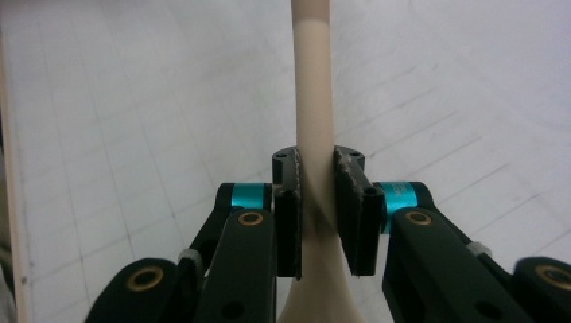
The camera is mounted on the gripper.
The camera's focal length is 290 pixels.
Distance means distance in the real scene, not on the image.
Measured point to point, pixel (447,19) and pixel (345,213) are 192mm apart.
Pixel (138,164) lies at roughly 164mm from the camera.
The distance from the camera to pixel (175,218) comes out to 149mm.
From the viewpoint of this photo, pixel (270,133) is 169mm away.
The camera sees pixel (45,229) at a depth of 150mm.
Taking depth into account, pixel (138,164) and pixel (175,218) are 41mm apart.
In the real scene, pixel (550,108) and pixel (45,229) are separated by 286mm, point to point.
